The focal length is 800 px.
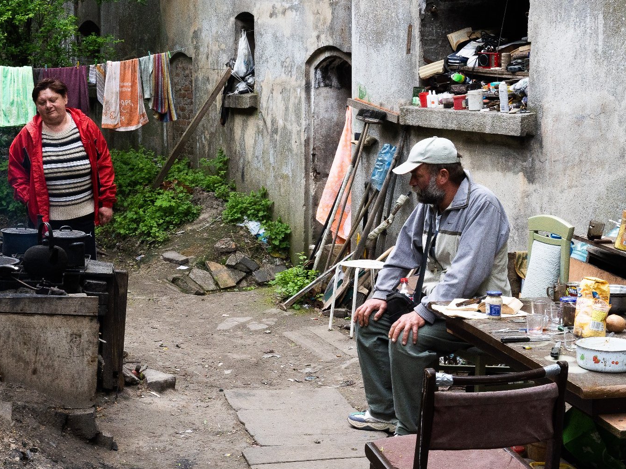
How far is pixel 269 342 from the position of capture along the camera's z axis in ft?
24.3

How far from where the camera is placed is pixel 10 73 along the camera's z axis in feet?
36.8

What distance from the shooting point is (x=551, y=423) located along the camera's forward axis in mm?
2669

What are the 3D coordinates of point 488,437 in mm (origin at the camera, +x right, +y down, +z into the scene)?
(556, 644, 2568)

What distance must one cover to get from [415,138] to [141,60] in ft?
19.2

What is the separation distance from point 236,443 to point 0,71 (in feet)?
26.8

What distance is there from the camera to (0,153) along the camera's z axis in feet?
43.0

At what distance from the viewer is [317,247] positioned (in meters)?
9.21

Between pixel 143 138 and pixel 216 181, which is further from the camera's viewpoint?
pixel 143 138

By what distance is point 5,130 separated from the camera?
1318 cm

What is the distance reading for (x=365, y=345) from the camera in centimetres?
460

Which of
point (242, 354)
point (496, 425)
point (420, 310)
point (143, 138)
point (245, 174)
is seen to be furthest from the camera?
point (143, 138)

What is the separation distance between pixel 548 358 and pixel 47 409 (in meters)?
2.83

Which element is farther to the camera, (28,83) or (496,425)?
(28,83)

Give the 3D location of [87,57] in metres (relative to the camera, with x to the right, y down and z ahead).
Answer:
(-4.16, -3.26, 14.50)

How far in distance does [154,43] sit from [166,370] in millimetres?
8555

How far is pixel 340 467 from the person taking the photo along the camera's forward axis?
14.1 feet

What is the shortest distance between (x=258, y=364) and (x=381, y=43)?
331 cm

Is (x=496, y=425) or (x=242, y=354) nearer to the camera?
(x=496, y=425)

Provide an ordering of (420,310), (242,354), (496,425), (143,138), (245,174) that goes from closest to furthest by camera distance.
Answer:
(496,425) → (420,310) → (242,354) → (245,174) → (143,138)

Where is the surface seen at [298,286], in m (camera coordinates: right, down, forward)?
(-0.16, 0.57, 8.76)

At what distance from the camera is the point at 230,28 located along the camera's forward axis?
1115cm

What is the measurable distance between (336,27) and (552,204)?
4.17 m
